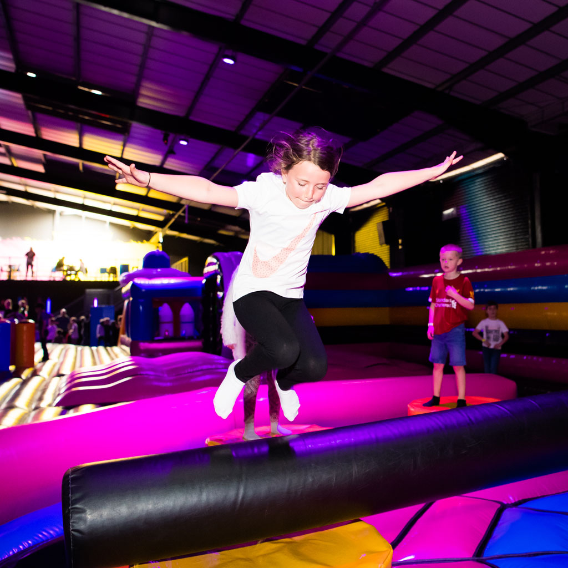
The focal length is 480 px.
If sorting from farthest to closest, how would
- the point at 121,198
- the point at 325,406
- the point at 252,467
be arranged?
1. the point at 121,198
2. the point at 325,406
3. the point at 252,467

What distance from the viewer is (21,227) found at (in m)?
18.6

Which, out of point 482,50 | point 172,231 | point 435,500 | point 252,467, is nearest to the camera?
point 252,467

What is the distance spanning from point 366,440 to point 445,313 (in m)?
1.54

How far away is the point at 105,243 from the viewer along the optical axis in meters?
19.4

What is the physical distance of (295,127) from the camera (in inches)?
312

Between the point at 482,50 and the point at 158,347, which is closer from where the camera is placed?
the point at 482,50

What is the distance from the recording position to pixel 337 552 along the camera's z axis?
1.38 meters

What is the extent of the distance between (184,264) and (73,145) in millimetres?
7042

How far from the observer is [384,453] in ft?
4.65

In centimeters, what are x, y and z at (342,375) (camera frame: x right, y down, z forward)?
(45, 71, 366)

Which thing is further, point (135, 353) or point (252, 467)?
point (135, 353)

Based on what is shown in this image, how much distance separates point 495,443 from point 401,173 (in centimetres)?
96

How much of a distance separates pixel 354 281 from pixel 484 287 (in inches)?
57.1

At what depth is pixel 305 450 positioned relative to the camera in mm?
1376

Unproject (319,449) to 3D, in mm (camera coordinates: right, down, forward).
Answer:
(104, 482, 1386)

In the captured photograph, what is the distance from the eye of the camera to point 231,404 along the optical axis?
166 cm

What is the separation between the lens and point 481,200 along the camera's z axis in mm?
8000

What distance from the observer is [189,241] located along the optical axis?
1877cm

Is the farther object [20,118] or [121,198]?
[121,198]

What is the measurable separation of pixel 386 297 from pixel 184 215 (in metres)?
11.2

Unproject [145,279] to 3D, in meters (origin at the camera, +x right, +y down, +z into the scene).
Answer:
(-1.92, -0.06, 6.61)

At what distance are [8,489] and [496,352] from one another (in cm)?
326
